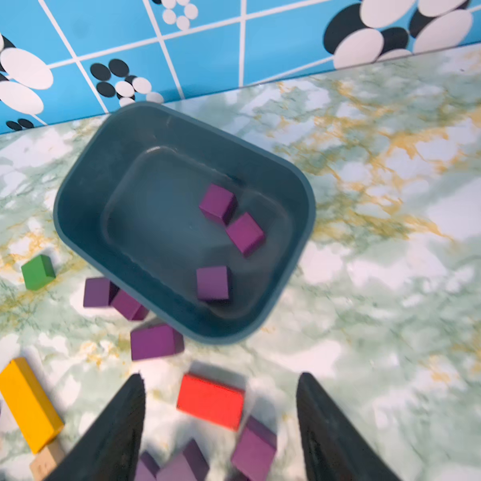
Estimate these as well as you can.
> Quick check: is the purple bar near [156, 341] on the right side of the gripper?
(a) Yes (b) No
b
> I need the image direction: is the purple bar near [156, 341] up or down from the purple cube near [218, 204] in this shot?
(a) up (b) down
b
